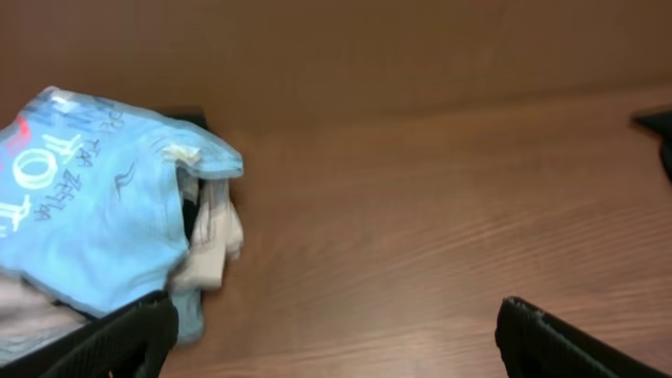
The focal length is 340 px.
Query: By how much should the gripper move forward to bring its tips level with the blue T-shirt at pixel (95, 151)?
A) 27.9 centimetres
B) 15.2 centimetres
C) 8.3 centimetres
D) 51.0 centimetres
Result: A
Query: can u tell if the blue T-shirt is left or right of gripper
A) left
B) right
Result: A
